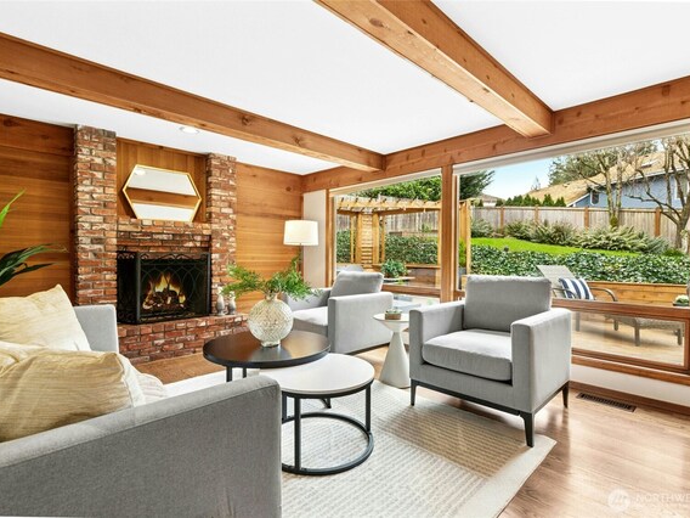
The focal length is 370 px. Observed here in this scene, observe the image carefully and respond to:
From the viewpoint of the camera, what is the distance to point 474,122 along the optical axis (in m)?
3.43

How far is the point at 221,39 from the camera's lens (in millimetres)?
2097

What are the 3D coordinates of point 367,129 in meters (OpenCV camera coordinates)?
(0.21, -1.25, 3.64)

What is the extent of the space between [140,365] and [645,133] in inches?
184

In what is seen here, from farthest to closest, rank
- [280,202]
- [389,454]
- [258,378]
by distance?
[280,202]
[389,454]
[258,378]

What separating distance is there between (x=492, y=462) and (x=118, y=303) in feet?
12.2

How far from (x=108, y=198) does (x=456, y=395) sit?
11.6 ft

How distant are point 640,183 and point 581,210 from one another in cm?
44

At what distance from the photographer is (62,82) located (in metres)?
2.24

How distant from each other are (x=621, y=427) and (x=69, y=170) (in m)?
4.93

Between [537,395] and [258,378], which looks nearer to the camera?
[258,378]

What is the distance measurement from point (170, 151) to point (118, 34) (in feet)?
7.52

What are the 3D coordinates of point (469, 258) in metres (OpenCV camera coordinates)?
(1.28, -0.01, 3.93)

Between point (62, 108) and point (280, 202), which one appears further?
point (280, 202)

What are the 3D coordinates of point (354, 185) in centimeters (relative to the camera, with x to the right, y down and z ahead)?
(11, -95, 486)

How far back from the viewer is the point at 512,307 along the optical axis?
9.06ft

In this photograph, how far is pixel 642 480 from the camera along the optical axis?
6.01ft

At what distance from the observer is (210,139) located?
387 centimetres

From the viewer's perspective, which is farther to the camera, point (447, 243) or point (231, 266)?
point (447, 243)

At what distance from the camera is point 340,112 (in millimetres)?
3222

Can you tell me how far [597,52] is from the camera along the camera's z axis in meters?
2.30

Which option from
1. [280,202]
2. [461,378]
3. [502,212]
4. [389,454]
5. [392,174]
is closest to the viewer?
[389,454]

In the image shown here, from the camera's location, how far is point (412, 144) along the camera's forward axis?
13.5 ft
